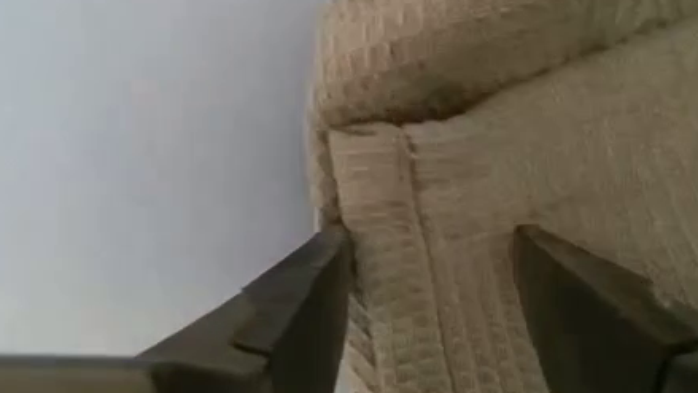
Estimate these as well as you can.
Input: Find the distance between pixel 466,196 and the camera.
[A] 0.037 meters
[B] 0.113 meters
[C] 0.065 meters
[D] 0.021 meters
Output: B
Input: Would you say pixel 617,242 sits under 0.2 meters away from the camera?
[A] No
[B] Yes
Output: B
Input: Give me the depth of pixel 525,115.
[A] 0.053 meters
[B] 0.110 meters
[C] 0.025 meters
Output: B
Input: From where this photo was taken, how far away is pixel 207,136?
[A] 0.059 meters
[B] 0.103 meters
Output: B
Input: Give me the depth of pixel 438,132.
[A] 0.112 meters
[B] 0.077 meters
[C] 0.164 meters
Output: A
Input: how far away is pixel 500,80 from the camera in this shot
[A] 0.112 meters
[B] 0.024 meters
[C] 0.240 meters
[D] 0.052 meters
Output: A
